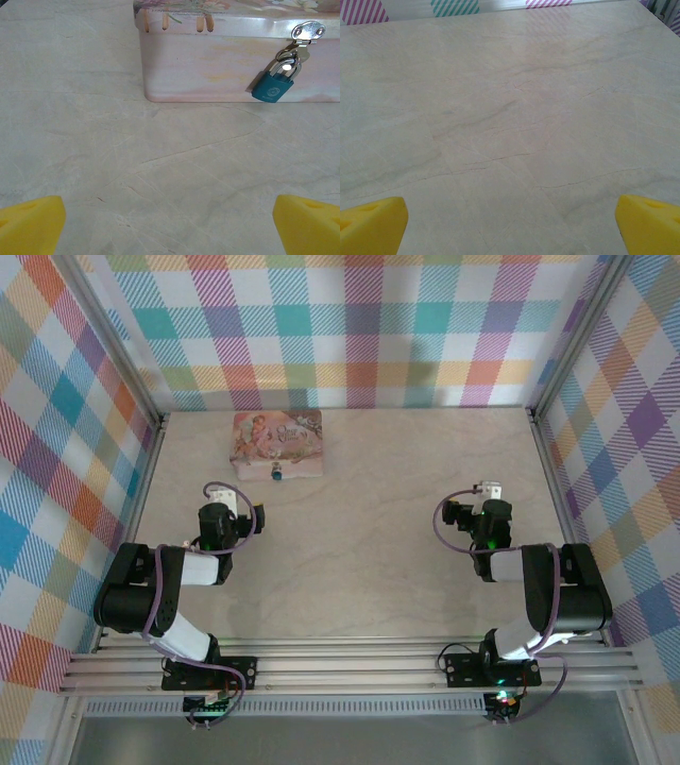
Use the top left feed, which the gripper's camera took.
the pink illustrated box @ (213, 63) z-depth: 16.9 centimeters
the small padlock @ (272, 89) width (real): 2.4 centimeters
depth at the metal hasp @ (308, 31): 14.5 centimeters
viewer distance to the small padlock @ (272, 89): 18.0 centimeters
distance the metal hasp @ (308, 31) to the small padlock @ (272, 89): 5.0 centimeters
